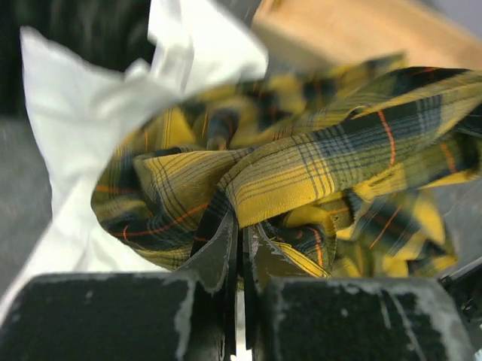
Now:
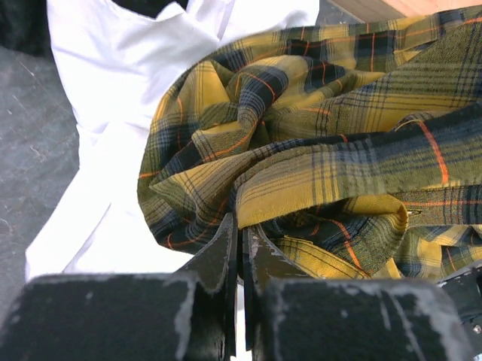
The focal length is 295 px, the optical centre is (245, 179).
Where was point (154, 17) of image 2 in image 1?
[122, 75]
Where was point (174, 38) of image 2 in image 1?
[140, 94]
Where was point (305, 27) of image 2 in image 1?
[256, 81]
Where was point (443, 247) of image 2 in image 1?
[407, 262]
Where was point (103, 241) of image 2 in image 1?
hidden
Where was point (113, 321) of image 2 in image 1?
on the gripper
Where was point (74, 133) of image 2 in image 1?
[46, 187]
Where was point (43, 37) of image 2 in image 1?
[17, 100]
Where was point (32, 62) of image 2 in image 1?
[4, 123]
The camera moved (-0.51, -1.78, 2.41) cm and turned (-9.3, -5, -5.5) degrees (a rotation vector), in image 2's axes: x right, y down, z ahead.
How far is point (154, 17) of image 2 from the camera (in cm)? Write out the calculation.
In image 1: (122, 75)
Lens distortion: small
Without the rotation = (122, 75) rotated by (9.3, 5, 5.5) degrees = (156, 11)
Parallax in y = 11 - 17 = -6 px, too small to triangulate
Estimated depth: about 24.7 cm
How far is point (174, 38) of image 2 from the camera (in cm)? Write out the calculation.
In image 1: (140, 94)
Lens distortion: small
Without the rotation = (140, 94) rotated by (9.3, 5, 5.5) degrees = (174, 33)
Parallax in y = 33 - 38 = -5 px, too small to triangulate
Estimated depth: about 26.9 cm
